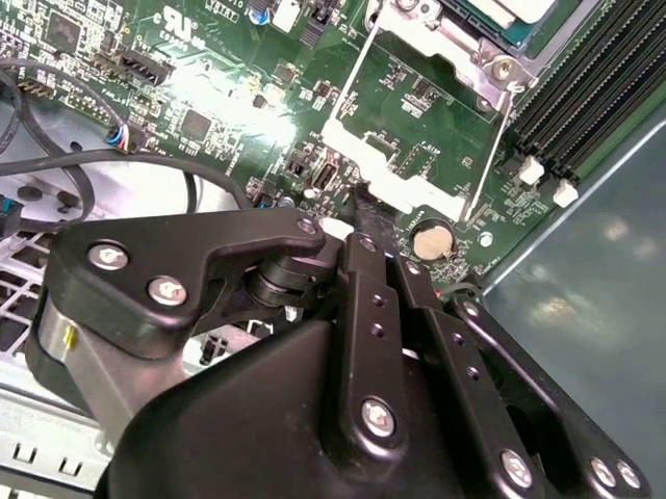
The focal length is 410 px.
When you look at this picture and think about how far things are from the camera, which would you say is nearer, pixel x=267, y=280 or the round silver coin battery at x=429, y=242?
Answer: pixel x=267, y=280
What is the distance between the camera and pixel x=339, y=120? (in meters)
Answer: 0.177m
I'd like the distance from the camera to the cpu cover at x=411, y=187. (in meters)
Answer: 0.142m
